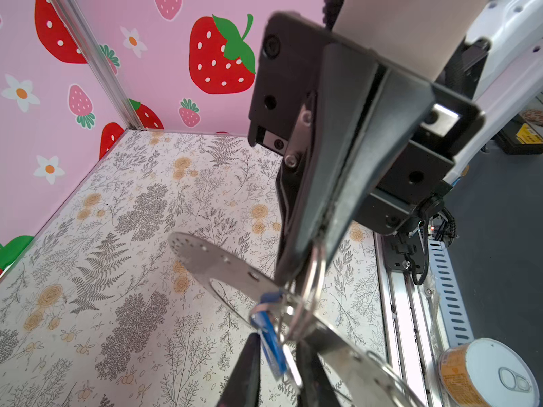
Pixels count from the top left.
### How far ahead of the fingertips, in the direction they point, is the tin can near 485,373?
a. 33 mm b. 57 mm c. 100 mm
c

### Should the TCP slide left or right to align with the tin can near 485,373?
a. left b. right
b

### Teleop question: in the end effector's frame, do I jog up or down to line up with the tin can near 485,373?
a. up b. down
b

